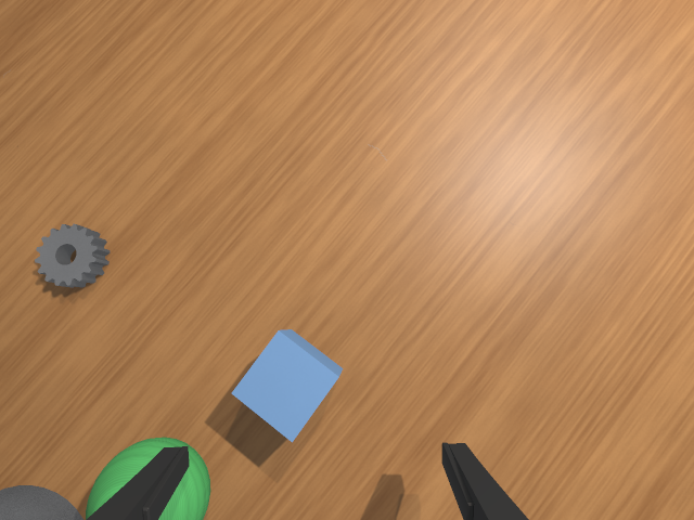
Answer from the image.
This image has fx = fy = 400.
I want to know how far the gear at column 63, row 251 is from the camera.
18.9 centimetres
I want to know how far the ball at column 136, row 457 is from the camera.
14.7 centimetres
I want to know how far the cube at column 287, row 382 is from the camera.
15.3 centimetres
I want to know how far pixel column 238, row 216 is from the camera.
19.4 centimetres
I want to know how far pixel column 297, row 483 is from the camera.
17.5 centimetres
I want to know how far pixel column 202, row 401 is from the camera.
18.1 centimetres
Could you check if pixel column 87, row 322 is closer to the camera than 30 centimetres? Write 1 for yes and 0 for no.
1
